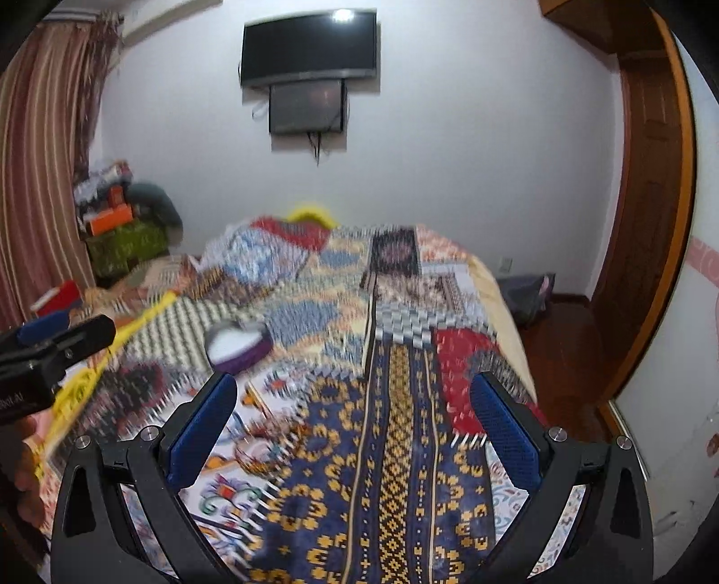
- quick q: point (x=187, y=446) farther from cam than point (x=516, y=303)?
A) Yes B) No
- B
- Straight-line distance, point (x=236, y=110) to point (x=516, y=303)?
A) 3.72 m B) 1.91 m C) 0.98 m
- B
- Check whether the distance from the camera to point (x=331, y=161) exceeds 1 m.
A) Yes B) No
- A
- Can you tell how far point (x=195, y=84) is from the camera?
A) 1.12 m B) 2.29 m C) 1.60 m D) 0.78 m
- A
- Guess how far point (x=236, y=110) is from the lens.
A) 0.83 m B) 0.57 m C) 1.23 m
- C
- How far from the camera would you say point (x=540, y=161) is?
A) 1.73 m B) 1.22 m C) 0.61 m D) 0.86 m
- B
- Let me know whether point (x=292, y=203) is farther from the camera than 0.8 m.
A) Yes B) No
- A
